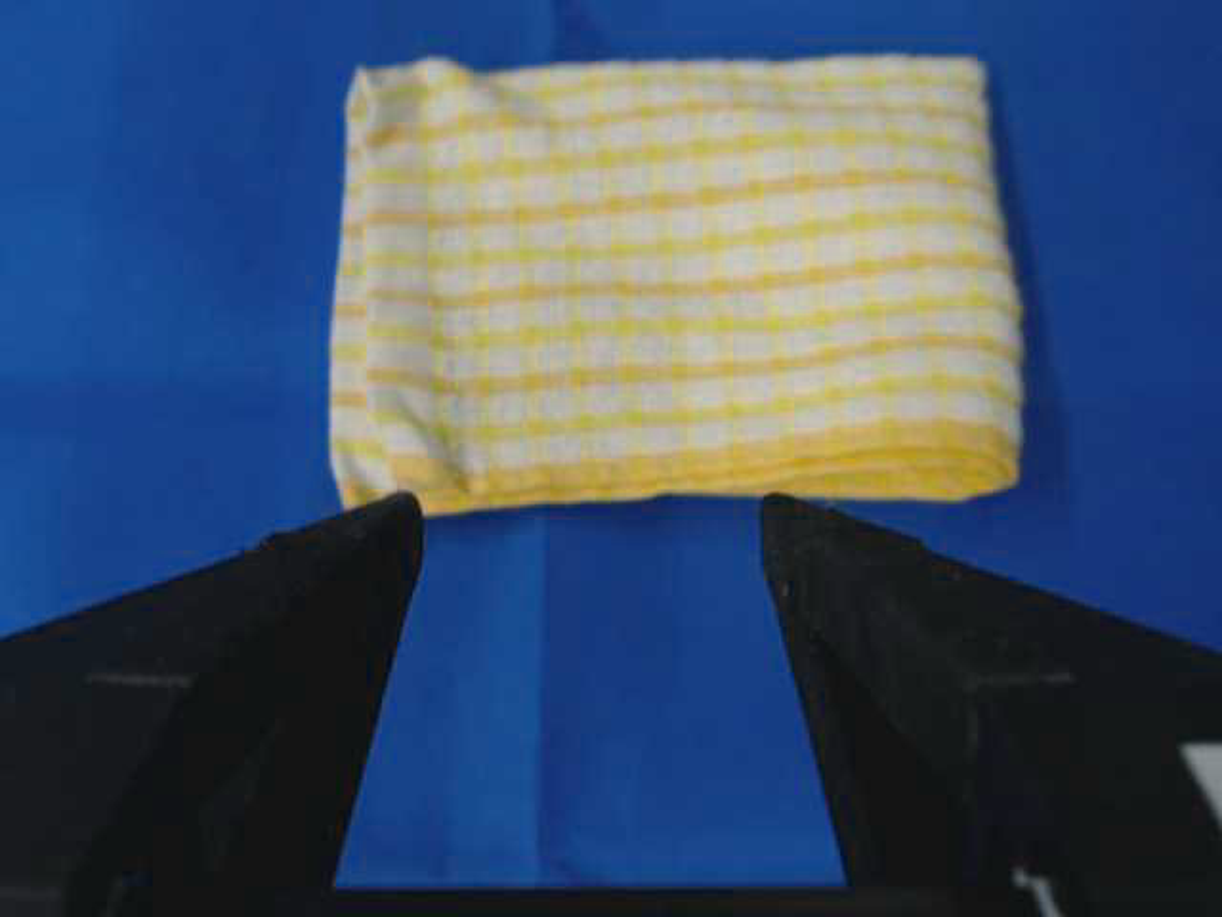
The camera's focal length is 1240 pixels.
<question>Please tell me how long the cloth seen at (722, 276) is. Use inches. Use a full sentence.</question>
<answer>Based on the photo, the length of the cloth seen at (722, 276) is estimated at 7.4in.</answer>
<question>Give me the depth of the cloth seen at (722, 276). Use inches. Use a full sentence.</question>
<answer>The cloth seen at (722, 276) is at a depth of 13.7in.</answer>
